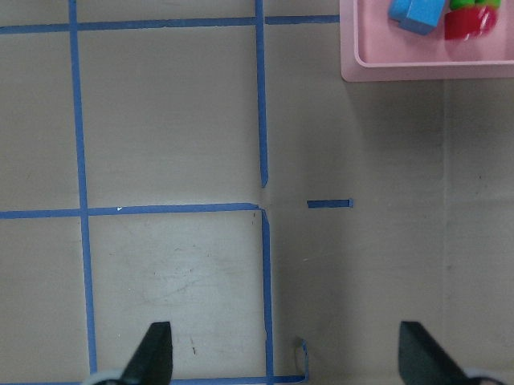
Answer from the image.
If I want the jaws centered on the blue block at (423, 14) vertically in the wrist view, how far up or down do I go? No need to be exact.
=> 24 centimeters up
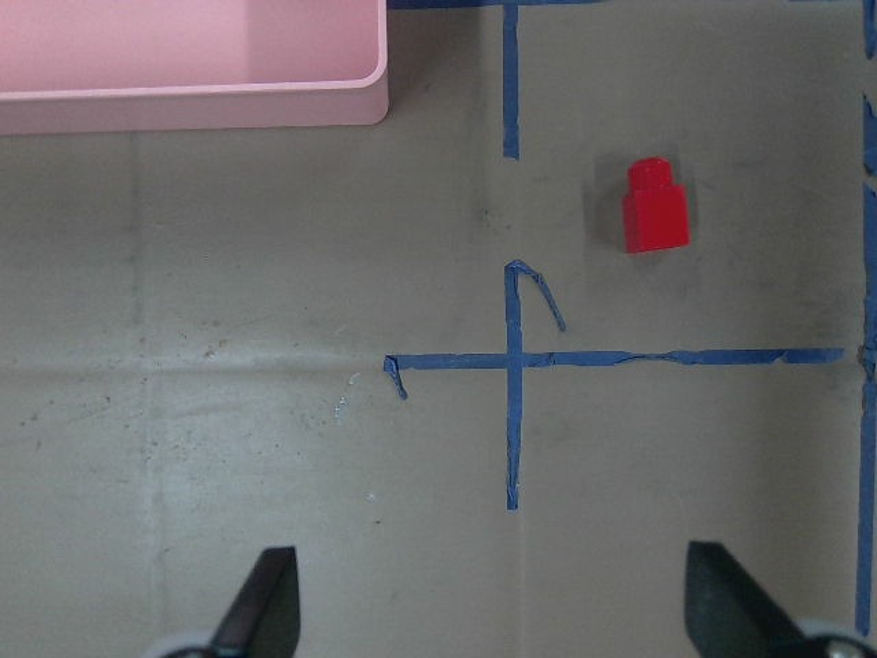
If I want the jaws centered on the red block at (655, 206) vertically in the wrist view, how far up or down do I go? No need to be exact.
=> 11 centimeters up
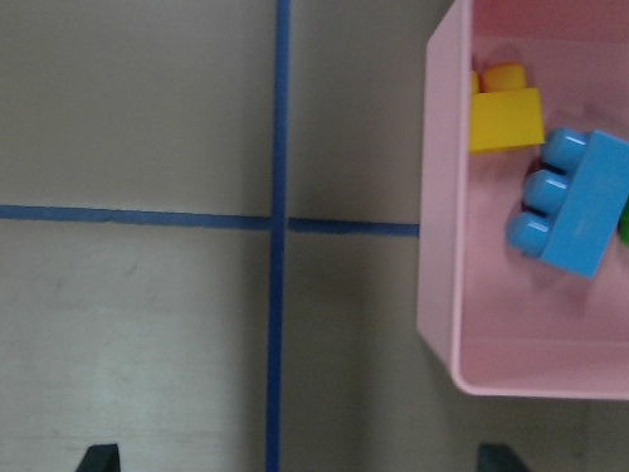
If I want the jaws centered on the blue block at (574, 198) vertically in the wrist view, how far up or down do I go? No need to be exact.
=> 6 centimeters up
